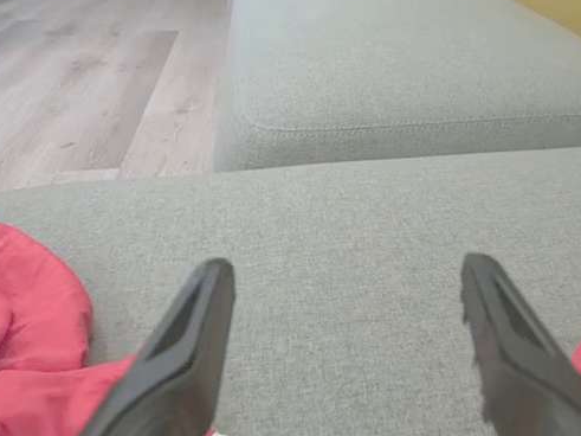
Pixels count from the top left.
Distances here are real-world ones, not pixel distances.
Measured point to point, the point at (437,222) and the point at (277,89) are 371 mm apart.
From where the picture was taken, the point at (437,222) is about 363 mm away.
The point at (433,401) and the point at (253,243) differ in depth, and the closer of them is the point at (433,401).
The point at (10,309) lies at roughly 283 mm from the camera.
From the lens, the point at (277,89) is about 683 mm away.
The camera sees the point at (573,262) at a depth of 311 mm.
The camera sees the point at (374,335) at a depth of 277 mm.
